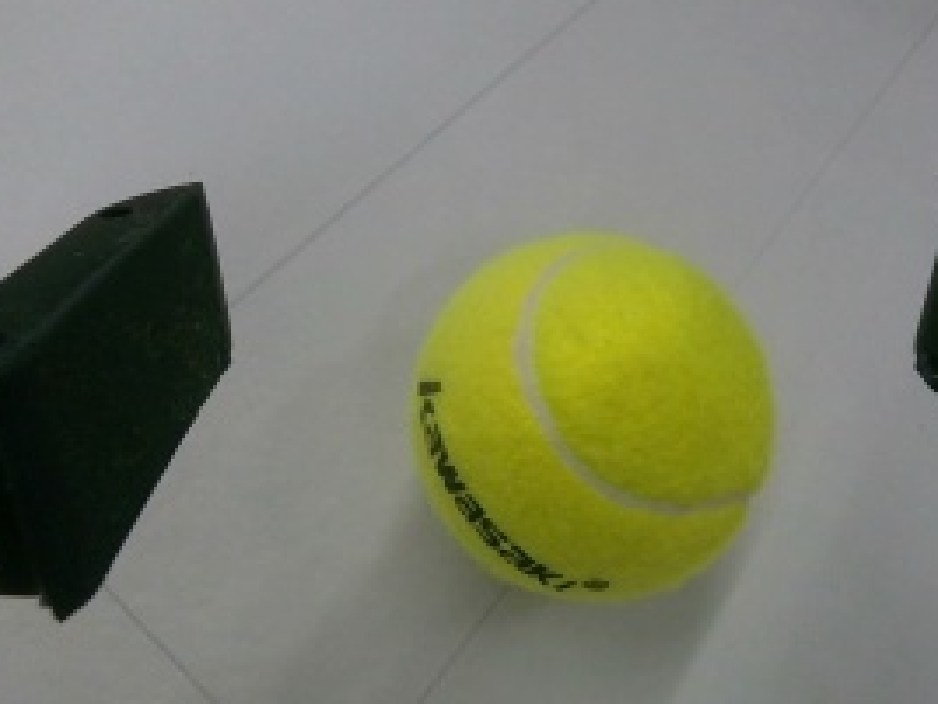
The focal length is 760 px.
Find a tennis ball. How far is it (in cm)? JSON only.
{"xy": [593, 397], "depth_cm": 11.2}
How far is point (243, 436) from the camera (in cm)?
16.1
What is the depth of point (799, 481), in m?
0.170
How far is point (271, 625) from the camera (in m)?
0.143
